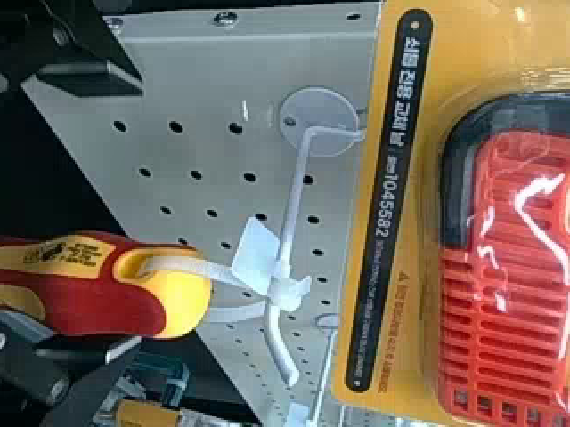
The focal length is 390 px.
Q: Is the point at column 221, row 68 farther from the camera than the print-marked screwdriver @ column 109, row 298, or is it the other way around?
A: point at column 221, row 68
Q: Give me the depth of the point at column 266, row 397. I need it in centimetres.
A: 48.7
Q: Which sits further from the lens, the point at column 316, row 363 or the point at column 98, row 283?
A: point at column 316, row 363
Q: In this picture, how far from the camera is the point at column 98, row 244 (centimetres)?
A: 12.0
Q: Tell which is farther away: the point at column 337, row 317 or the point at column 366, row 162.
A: point at column 337, row 317
